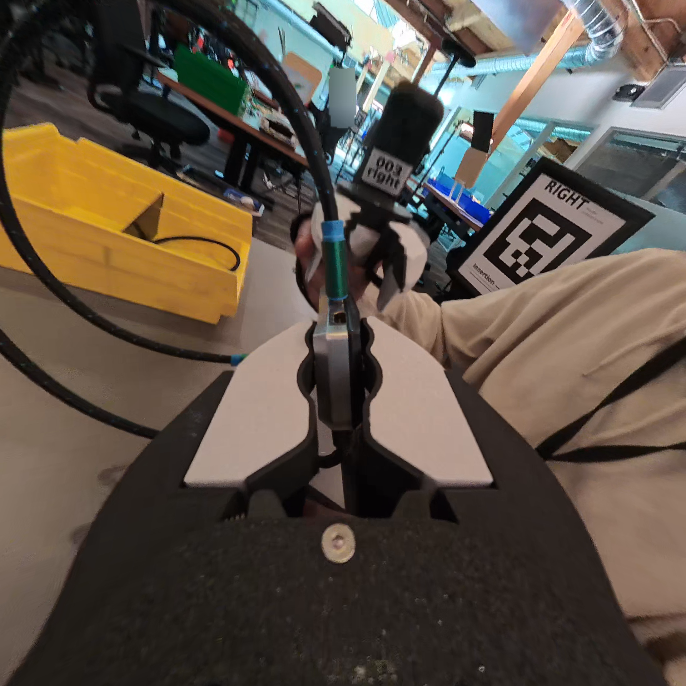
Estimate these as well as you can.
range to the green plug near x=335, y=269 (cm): 12.1
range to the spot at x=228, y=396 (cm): 8.4
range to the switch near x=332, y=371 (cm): 10.5
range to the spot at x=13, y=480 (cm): 21.5
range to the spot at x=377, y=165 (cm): 25.8
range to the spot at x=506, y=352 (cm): 46.2
